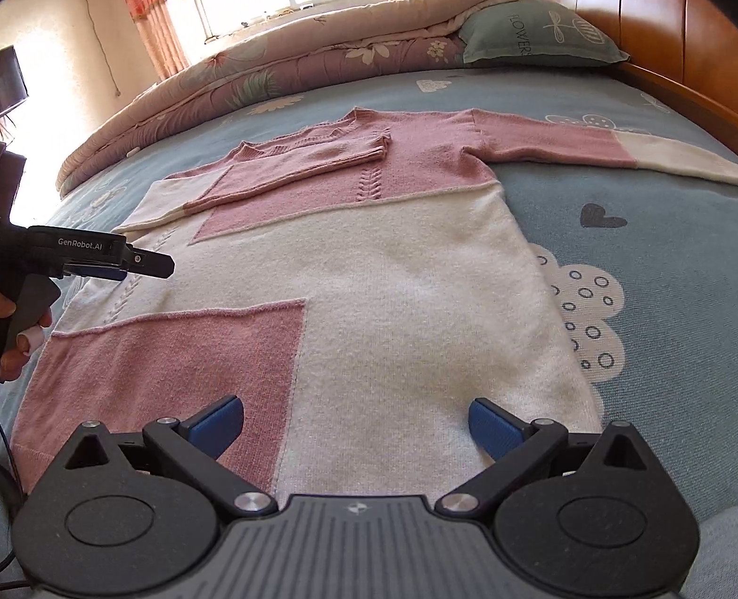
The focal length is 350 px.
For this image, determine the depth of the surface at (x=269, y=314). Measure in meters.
0.209 m
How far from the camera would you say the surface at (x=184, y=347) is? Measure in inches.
8.0 in
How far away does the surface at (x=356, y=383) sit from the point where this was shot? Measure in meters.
0.165 m
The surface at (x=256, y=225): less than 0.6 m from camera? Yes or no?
Yes
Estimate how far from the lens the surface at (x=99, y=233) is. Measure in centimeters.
16.7 cm
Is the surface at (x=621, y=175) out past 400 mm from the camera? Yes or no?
No
